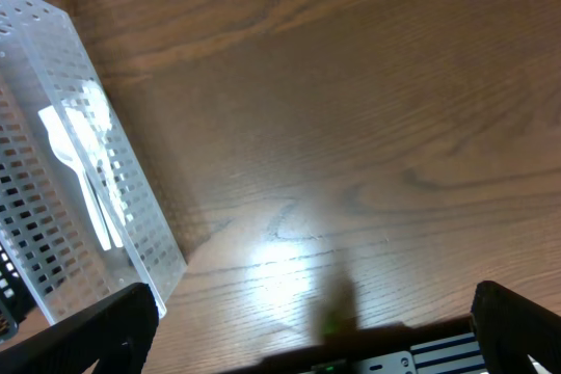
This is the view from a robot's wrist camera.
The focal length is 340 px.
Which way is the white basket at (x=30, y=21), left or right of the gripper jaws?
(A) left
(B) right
A
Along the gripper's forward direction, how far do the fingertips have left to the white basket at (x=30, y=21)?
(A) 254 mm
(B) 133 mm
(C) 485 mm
A
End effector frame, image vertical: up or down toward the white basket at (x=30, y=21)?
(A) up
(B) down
A
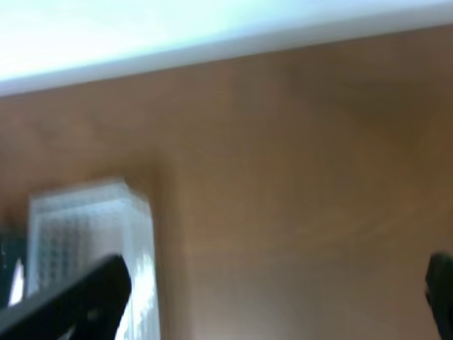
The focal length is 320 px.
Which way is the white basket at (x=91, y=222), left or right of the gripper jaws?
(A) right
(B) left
B
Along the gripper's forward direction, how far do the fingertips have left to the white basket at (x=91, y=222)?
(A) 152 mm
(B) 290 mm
B
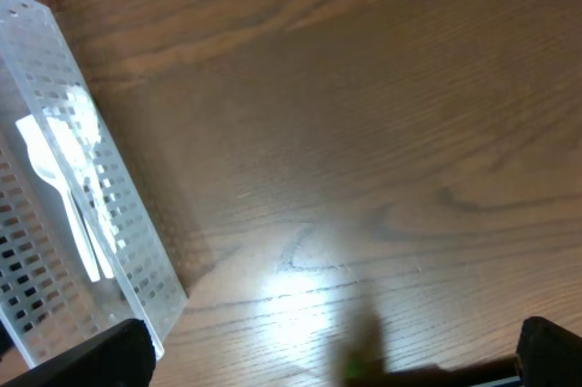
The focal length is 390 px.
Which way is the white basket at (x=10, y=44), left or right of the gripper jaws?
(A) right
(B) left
B
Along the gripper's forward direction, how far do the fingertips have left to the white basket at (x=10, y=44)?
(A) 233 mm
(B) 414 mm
A
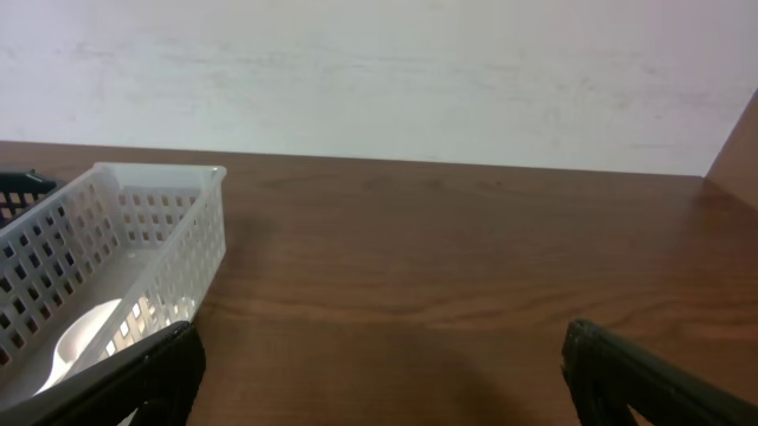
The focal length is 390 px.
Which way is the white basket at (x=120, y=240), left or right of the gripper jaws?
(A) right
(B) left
B
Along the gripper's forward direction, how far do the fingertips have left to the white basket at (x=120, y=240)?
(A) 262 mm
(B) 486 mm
A
